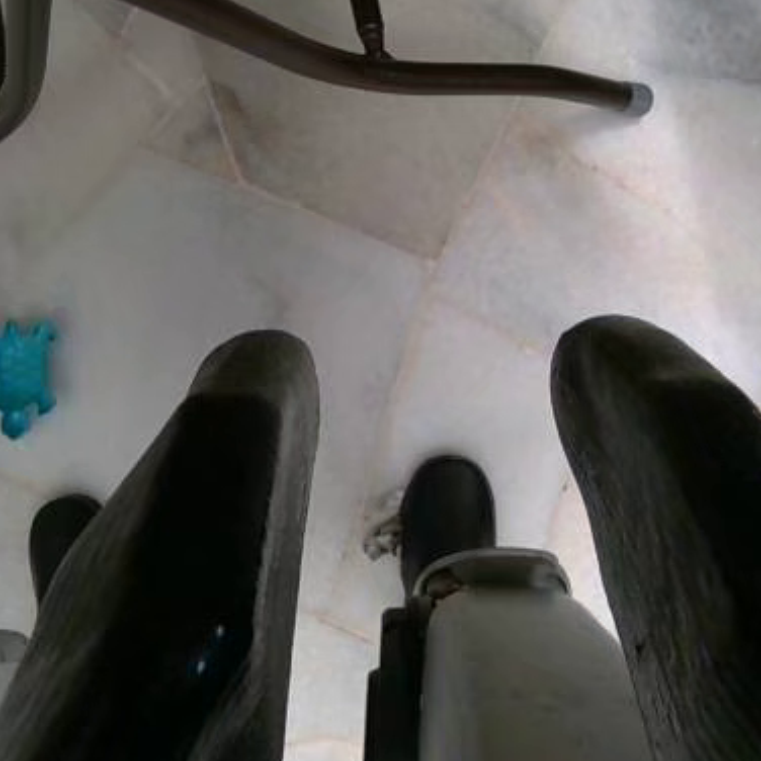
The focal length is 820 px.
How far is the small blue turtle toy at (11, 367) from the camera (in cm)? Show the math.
Real size ≈ 9.2 cm
Endpoints: (11, 322), (11, 438)
Apparent size = 438 − 322 = 116 px
Depth = focal length × real size ÷ apparent size = 820 × 9.2 ÷ 116 = 65.0 cm
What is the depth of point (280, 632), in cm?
6.7
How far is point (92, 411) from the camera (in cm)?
65.5
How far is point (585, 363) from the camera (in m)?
0.094
